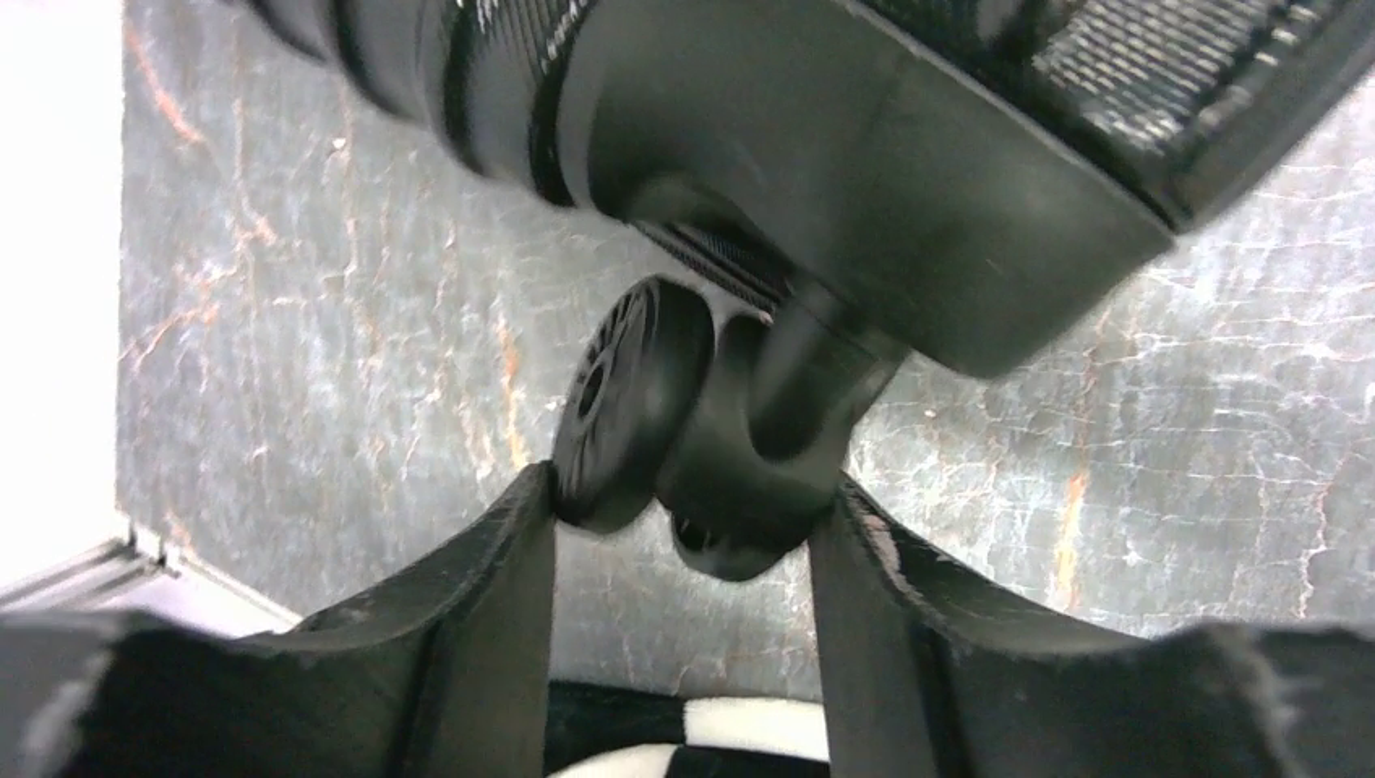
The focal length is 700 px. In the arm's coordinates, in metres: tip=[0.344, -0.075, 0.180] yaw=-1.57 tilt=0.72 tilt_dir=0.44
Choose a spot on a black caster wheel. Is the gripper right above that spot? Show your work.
Black caster wheel: at (625, 406)
Spot straight below the gripper: (830, 345)
Offset right in the picture ~ 0.001 m
Offset up in the picture ~ 0.024 m, after correcting for the viewing angle (in raw pixels, the point is below the landing spot)
Picture right, in the arm's axes = (cos(yaw), sin(yaw)) = (cos(-1.57), sin(-1.57)) = (0.001, -1.000)
Picture up, in the arm's axes = (-sin(yaw), cos(yaw)) = (1.000, 0.001)
Move = offset right * picture right + offset up * picture up = 0.001 * (0.001, -1.000) + 0.024 * (1.000, 0.001) = (0.024, -0.001) m
Goal = tip + move = (0.344, -0.075) + (0.024, -0.001) = (0.368, -0.076) m
Length of the move = sqrt(0.024**2 + (-0.001)**2) = 0.024 m
Lined up (within 0.02 m)? 0.024 >= 0.02, so no
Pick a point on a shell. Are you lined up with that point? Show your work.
Shell: at (843, 162)
Spot straight below the gripper: (830, 345)
Offset right in the picture ~ 0.037 m
Offset up in the picture ~ 0.060 m
Picture right, in the arm's axes = (cos(yaw), sin(yaw)) = (cos(-1.57), sin(-1.57)) = (0.001, -1.000)
Picture up, in the arm's axes = (-sin(yaw), cos(yaw)) = (1.000, 0.001)
Move = offset right * picture right + offset up * picture up = 0.037 * (0.001, -1.000) + 0.060 * (1.000, 0.001) = (0.060, -0.037) m
Goal = tip + move = (0.344, -0.075) + (0.060, -0.037) = (0.404, -0.112) m
Length of the move = sqrt(0.060**2 + (-0.037)**2) = 0.070 m
Lined up (within 0.02 m)? 0.070 >= 0.02, so no
